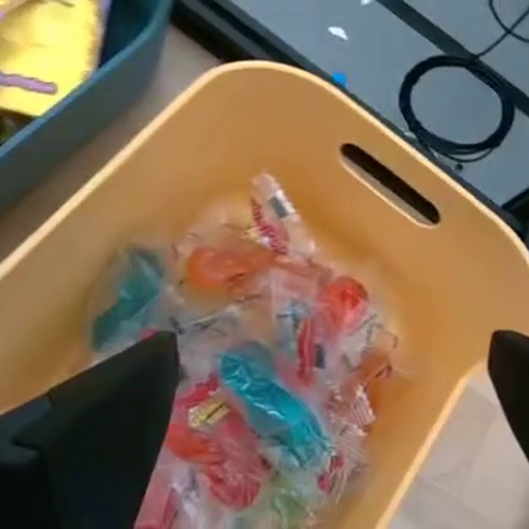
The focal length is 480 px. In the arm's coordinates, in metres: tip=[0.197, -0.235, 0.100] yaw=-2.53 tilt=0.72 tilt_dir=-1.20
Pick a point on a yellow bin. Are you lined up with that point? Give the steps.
Yellow bin: pixel (259, 119)
Where the gripper would land if lowered straight down: (279, 382)
Offset right in the image ≈ -0.013 m
Offset up in the image ≈ 0.093 m
Image right, in the arm's axes = (cos(yaw), sin(yaw)) = (cos(-2.53), sin(-2.53)) = (-0.819, -0.574)
Image up, in the arm's axes = (-sin(yaw), cos(yaw)) = (0.574, -0.819)
Move = offset right × image right + offset up × image up = -0.013 × (-0.819, -0.574) + 0.093 × (0.574, -0.819) = (0.064, -0.069) m
Target = tip + move = (0.197, -0.235) + (0.064, -0.069) = (0.261, -0.304) m
Length of the move = √(0.064² + (-0.069)²) = 0.094 m
Lined up (within 0.02 m)? 0.094 ≥ 0.02, so no
